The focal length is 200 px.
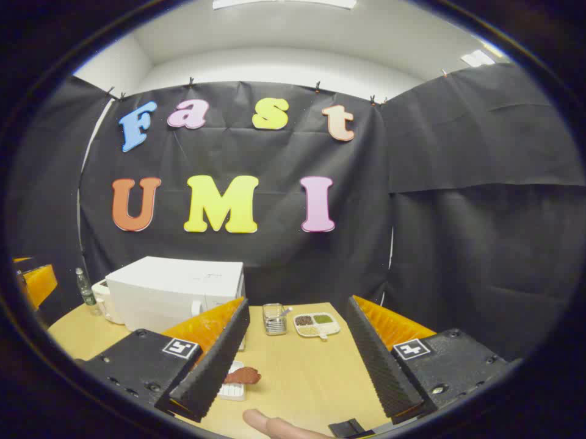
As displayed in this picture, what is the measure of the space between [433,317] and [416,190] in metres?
0.713

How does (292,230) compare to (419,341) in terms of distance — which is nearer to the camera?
(419,341)

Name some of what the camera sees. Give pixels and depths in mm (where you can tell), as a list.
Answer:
- table (303, 372): 379 mm
- small white plate (233, 390)
- microwave (174, 292): 402 mm
- metal holder (274, 318): 585 mm

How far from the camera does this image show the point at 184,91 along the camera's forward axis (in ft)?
2.682

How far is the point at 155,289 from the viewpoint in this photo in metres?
0.391

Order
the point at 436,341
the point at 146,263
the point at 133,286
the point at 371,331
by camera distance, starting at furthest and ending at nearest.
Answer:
the point at 146,263 > the point at 133,286 > the point at 371,331 > the point at 436,341

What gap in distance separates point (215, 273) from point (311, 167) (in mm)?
710

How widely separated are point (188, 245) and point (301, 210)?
0.584 meters

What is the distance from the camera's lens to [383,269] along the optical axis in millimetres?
967

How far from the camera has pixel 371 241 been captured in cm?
96.3

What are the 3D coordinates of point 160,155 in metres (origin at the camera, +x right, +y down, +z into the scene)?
(-0.698, -0.388, 0.815)

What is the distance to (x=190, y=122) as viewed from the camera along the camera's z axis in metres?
0.838

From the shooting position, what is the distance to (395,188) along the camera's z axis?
95.8 cm

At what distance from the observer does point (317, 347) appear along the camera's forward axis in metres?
0.502

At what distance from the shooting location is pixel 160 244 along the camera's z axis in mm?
804

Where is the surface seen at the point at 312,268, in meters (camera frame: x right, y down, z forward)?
(0.099, 0.276, 0.938)

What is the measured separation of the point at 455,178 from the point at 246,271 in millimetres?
1090

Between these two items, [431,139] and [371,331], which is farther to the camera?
[431,139]
